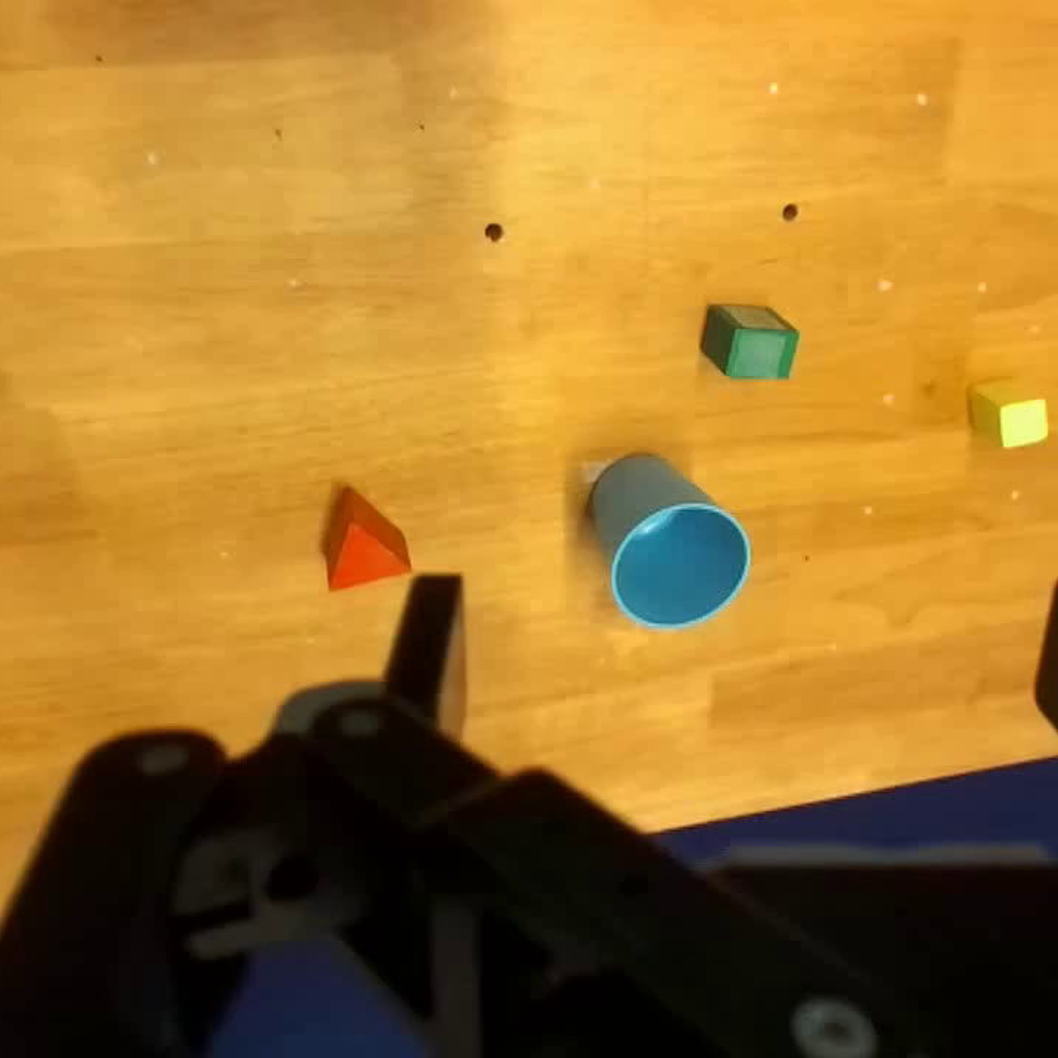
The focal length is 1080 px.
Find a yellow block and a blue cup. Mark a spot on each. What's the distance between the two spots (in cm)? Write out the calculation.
Yellow block: pixel (1007, 413), depth: about 66.2 cm
Blue cup: pixel (673, 541), depth: about 66.1 cm
Gap in the image plane: about 21.9 cm
Depth gap = 66.2 - 66.1 = 0.1 cm
Distance = sqrt(gap in the image plane^2 + depth gap^2) = sqrt(21.9^2 + 0.1^2) = 21.9 cm
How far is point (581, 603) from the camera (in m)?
0.69
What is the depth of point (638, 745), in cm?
75.8
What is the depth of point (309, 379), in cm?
57.8
